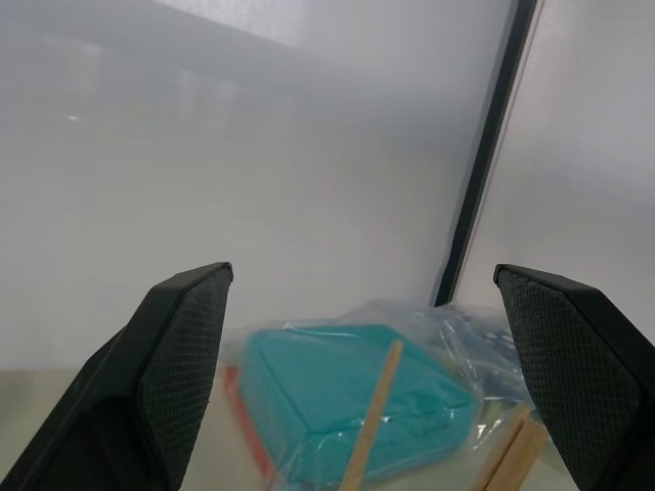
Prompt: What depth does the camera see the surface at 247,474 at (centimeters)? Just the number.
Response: 37.8

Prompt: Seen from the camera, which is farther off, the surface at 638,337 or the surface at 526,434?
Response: surface at 526,434

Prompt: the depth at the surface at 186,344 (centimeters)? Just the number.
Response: 7.4

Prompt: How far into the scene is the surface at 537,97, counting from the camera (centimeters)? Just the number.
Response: 78.7

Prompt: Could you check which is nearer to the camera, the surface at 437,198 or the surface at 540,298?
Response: surface at 540,298

